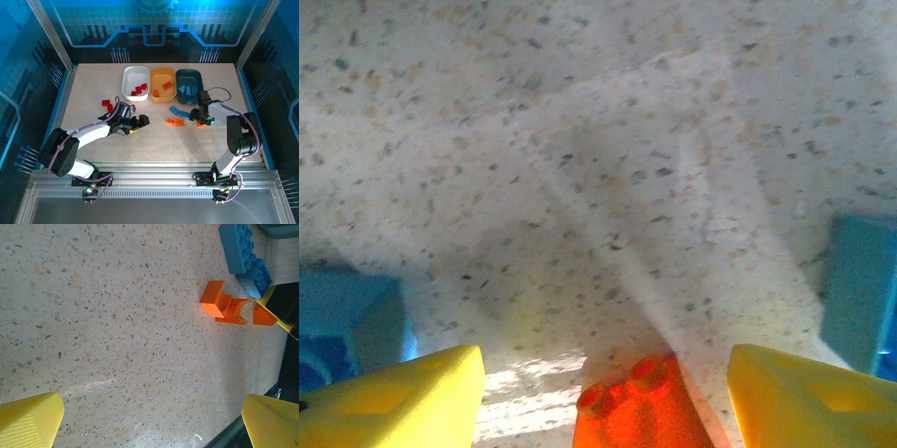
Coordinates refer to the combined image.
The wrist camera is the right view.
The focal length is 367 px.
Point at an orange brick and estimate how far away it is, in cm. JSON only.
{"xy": [641, 408], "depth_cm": 8.8}
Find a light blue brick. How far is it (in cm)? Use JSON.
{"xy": [346, 321], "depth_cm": 7.4}
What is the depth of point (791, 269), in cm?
9.3
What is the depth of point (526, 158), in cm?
9.0
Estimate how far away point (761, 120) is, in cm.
8.6
